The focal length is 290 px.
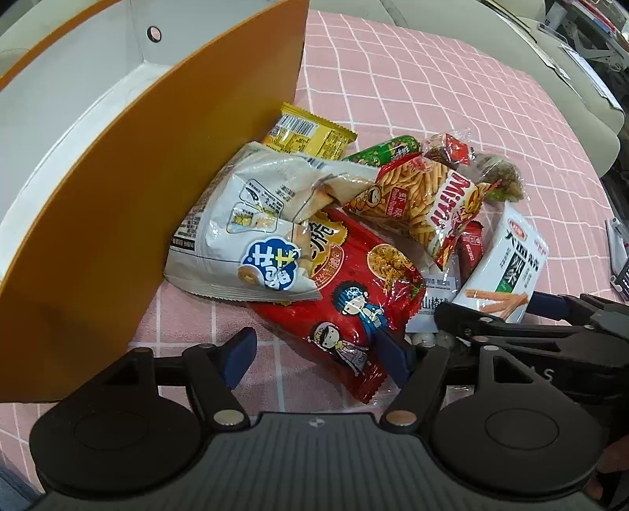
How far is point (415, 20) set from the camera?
414 mm

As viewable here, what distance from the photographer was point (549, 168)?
300mm

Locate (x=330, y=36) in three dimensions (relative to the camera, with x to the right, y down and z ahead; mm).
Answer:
(20, -315, 318)

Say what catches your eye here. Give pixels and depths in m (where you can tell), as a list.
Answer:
- striped stick-snack bag (425, 197): 0.187 m
- yellow packet (311, 134): 0.221 m
- white ring-biscuit bag (244, 220)
- orange box (118, 197)
- red cartoon packet (354, 283): 0.172 m

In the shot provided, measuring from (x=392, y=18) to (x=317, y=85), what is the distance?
1.129 feet

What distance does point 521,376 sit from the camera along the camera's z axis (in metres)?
0.069

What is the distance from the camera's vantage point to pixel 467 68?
35.5 centimetres

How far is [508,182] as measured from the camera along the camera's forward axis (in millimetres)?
234

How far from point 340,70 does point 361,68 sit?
0.030 meters

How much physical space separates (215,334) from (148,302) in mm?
51

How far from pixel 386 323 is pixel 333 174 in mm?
92

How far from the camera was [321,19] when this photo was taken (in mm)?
343

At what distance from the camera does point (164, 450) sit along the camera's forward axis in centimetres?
4.5

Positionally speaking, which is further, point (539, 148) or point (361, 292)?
point (539, 148)

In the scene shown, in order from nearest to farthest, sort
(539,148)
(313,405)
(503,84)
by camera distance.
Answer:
(313,405) → (539,148) → (503,84)

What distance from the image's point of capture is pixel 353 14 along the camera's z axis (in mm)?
380

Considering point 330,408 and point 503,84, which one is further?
point 503,84

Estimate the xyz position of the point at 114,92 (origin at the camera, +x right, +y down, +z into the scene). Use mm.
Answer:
(-214, -181, 217)
